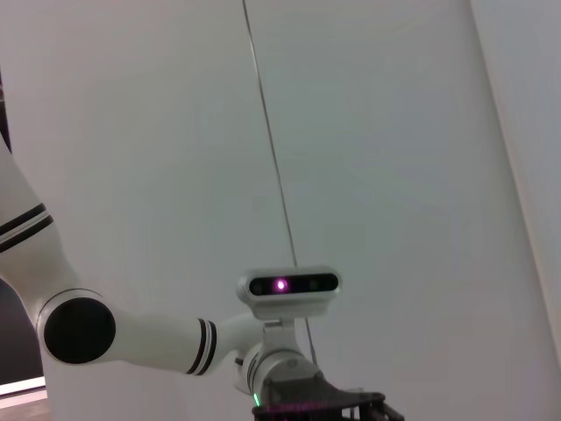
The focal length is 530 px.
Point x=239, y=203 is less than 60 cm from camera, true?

nope

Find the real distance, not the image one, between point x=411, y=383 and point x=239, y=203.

Best guess: 37.9 cm.

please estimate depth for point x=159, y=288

Estimated at 77.2 cm.

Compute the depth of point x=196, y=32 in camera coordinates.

The camera is 80.1 cm from point x=196, y=32.

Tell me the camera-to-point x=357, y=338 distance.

Somewhere near 80.8 cm.

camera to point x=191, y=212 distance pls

Around 78.5 cm.

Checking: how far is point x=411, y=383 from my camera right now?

The camera is 81.4 cm from point x=411, y=383.

